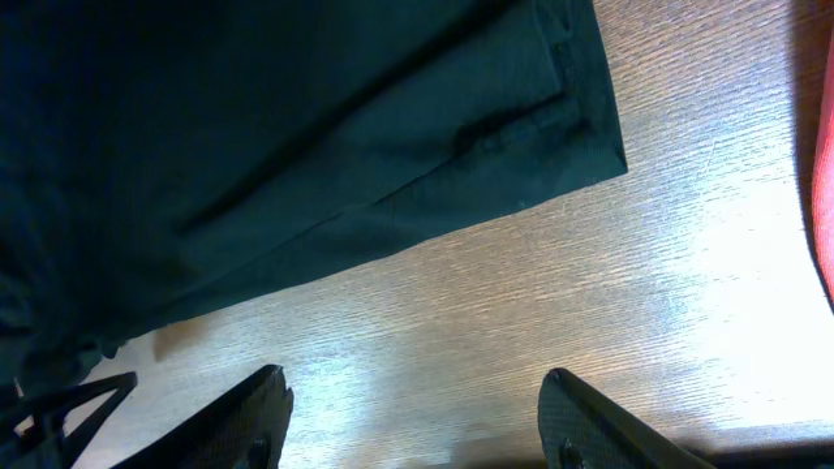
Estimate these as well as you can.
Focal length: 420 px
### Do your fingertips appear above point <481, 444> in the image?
yes

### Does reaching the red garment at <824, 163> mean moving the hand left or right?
right

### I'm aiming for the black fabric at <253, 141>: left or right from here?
left

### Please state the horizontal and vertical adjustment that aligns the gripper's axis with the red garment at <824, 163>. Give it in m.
right: 0.179 metres, up: 0.023 metres

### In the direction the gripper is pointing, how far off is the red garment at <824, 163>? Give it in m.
approx. 0.110 metres

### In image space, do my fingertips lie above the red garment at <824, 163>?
no

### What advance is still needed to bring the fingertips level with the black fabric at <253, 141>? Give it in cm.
approx. 18.5 centimetres

